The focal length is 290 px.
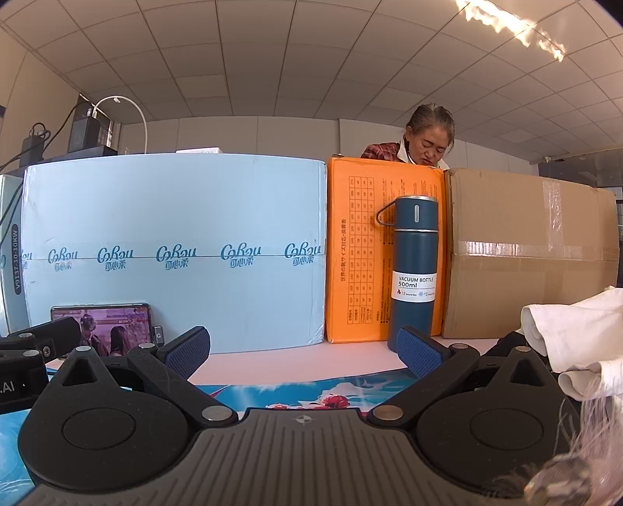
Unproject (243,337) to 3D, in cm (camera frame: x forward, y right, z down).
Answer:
(38.9, -8.0, 10.8)

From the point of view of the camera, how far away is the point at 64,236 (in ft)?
0.973

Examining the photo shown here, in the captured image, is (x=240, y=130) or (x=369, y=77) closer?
(x=369, y=77)

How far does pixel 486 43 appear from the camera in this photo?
160.8 centimetres

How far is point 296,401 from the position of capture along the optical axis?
0.266 meters

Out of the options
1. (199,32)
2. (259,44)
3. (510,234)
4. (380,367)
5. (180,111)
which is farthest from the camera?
(180,111)

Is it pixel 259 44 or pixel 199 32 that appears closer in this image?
pixel 199 32

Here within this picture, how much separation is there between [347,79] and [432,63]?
0.986 meters

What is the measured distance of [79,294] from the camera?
1.008ft

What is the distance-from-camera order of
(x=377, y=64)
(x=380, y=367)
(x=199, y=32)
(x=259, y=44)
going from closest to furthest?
(x=380, y=367)
(x=199, y=32)
(x=259, y=44)
(x=377, y=64)

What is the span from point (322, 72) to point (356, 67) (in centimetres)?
38.7

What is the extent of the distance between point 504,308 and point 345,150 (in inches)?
157.50

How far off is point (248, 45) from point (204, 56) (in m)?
0.465

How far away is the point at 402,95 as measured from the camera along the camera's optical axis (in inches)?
118.93

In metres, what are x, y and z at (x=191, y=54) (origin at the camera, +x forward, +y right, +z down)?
(2.130, -1.050, -1.962)

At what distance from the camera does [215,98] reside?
3.173 metres

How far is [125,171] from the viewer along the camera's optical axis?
0.322 m

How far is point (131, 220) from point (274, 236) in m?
0.196

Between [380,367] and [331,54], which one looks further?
[331,54]

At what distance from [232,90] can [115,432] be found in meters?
3.704

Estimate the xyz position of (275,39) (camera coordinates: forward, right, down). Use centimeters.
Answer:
(201.7, -23.2, -194.2)

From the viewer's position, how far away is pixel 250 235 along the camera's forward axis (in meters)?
0.382

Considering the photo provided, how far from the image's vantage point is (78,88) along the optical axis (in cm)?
217.4
